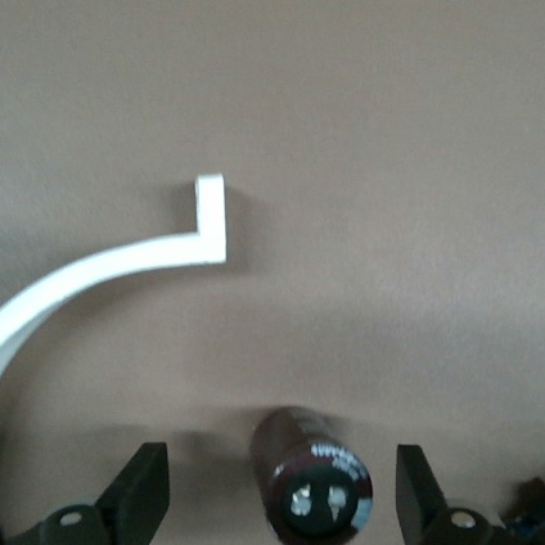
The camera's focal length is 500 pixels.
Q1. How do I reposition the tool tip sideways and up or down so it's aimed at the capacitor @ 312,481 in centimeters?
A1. Right by 1.0 centimetres, up by 1.6 centimetres.

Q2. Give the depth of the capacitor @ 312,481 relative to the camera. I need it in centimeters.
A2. 13.0 centimetres.

